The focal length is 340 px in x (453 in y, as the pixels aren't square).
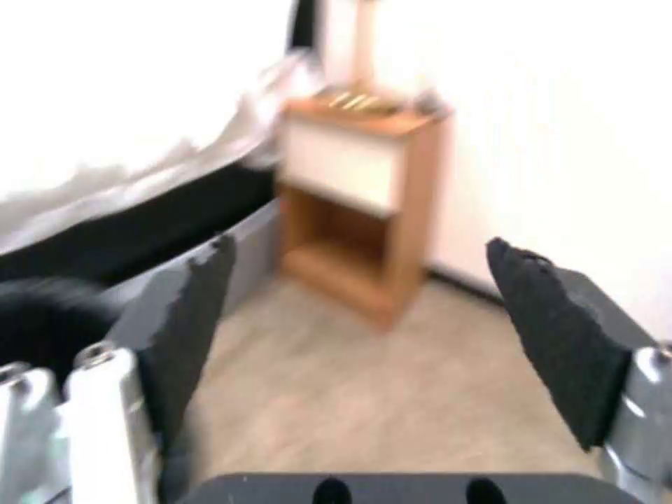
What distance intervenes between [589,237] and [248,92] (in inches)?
36.82

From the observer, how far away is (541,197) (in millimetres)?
960

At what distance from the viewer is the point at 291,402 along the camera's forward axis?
0.777 meters

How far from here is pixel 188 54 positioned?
706mm

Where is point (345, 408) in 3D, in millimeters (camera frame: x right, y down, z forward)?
(20, 264, 775)

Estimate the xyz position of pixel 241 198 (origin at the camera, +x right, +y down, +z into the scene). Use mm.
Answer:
(-273, -119, 972)

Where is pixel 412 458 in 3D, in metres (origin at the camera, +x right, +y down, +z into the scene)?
(0.155, 0.313, 0.693)

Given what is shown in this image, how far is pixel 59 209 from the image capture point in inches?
23.23

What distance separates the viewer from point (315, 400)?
2.577 ft

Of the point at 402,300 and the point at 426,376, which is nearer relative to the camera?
the point at 426,376

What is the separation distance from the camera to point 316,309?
3.400 feet

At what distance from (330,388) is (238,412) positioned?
21.3 centimetres

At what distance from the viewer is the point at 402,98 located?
110.7cm

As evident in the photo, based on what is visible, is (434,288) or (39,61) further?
(434,288)

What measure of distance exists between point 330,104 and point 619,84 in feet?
2.307

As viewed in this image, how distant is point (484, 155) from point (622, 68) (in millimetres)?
337

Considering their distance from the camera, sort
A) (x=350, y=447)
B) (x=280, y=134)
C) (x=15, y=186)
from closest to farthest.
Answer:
(x=15, y=186) < (x=350, y=447) < (x=280, y=134)

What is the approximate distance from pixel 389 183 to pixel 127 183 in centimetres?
57.3

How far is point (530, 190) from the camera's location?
972 mm

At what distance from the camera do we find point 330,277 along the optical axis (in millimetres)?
1052

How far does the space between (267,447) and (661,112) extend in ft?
3.437

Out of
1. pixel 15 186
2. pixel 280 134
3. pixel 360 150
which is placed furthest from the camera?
pixel 280 134

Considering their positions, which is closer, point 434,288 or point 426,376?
point 426,376
